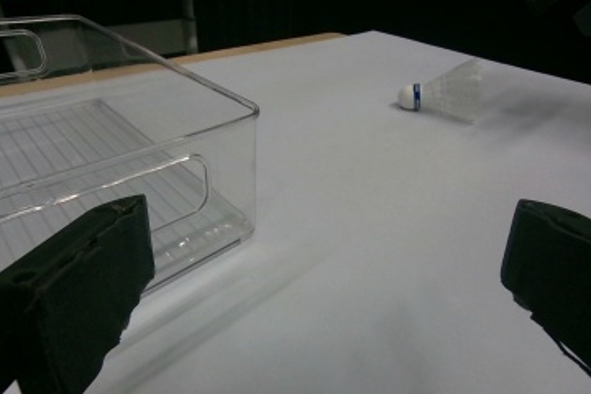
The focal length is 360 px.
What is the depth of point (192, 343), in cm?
15.7
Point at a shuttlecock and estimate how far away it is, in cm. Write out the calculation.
Position in the image: (447, 96)
Edge pixels: (401, 91), (480, 91)
Span in pixels = 480 − 401 = 79 px
True span ≈ 7.8 cm
Depth = focal length × true span / span in pixels = 360 × 7.8 / 79 = 35.5 cm
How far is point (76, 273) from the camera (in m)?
0.061
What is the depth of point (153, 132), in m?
0.274
